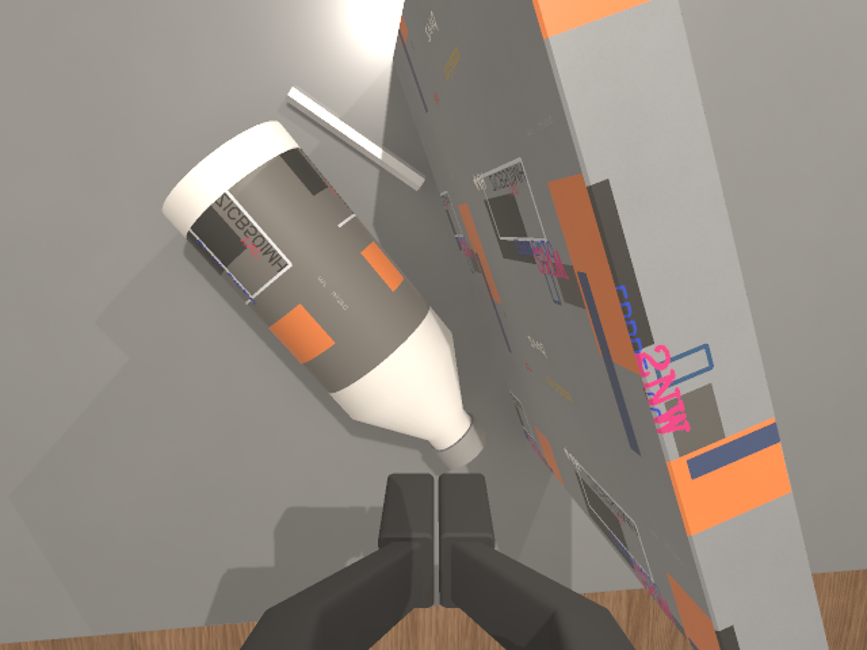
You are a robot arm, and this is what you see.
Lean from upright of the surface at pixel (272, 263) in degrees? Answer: 79 degrees.
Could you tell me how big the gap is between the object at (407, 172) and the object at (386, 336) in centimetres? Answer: 2.3 centimeters.
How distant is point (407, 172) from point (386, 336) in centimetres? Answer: 10.1 centimeters.
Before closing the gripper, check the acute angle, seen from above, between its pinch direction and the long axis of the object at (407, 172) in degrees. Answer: 34 degrees.
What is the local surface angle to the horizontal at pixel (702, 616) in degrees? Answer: 90 degrees.
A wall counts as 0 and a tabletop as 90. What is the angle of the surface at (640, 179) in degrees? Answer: 90 degrees.
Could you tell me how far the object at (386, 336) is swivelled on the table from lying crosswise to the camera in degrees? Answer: 51 degrees.
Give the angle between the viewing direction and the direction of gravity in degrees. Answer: 13 degrees.
